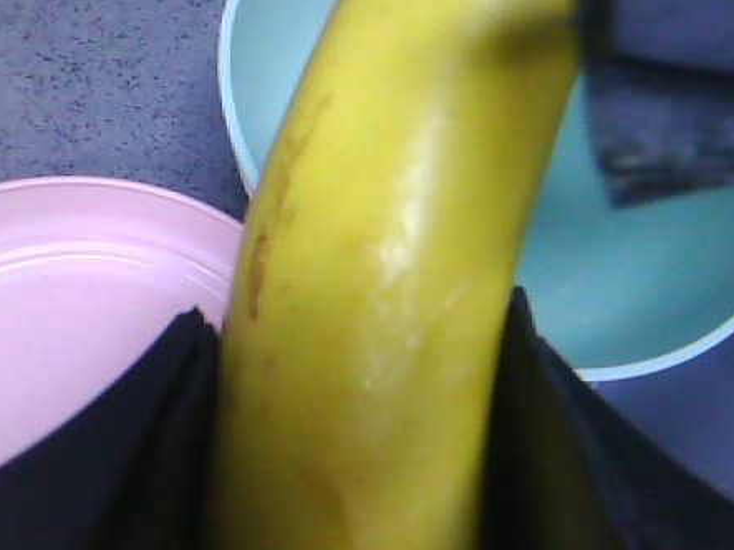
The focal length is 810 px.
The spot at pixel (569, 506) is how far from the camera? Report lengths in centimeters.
9.0 cm
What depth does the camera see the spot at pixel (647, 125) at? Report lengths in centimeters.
7.8 cm
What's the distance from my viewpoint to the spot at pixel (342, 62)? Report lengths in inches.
4.2 in
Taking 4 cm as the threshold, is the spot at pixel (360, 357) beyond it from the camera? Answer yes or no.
Yes
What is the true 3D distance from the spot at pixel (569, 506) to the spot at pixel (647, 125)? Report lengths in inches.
1.6 in
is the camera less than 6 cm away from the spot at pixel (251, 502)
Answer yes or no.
No
